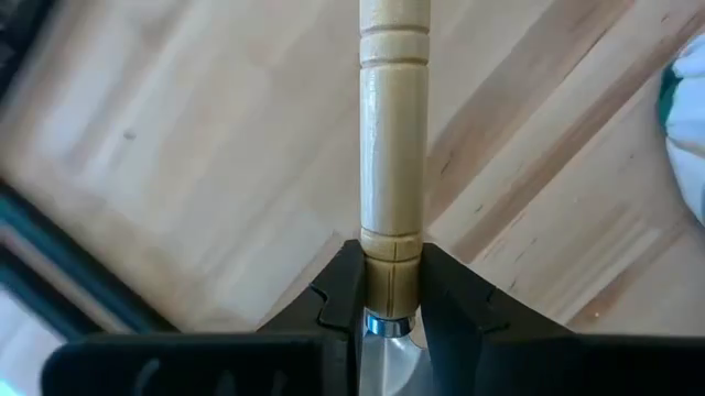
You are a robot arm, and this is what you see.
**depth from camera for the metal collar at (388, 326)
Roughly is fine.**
About 10 centimetres.

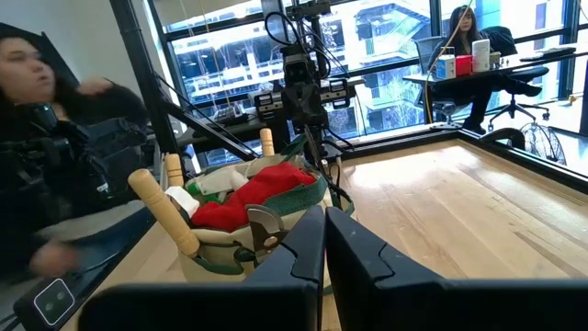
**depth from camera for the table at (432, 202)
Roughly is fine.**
About 48 centimetres.

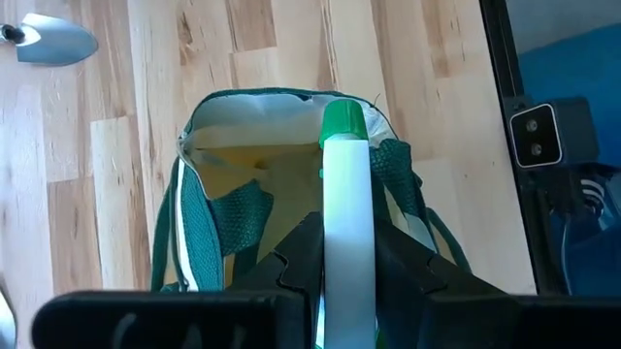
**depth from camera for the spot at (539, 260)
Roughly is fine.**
About 25 centimetres.

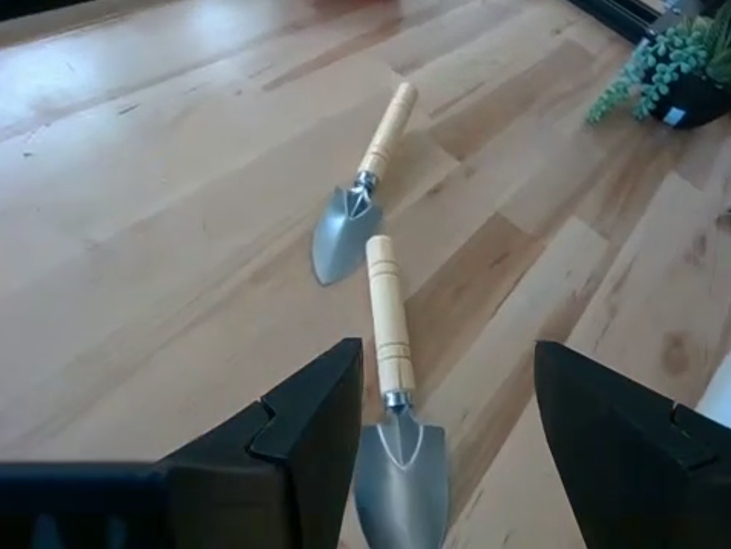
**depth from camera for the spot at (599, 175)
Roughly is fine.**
About 40 centimetres.

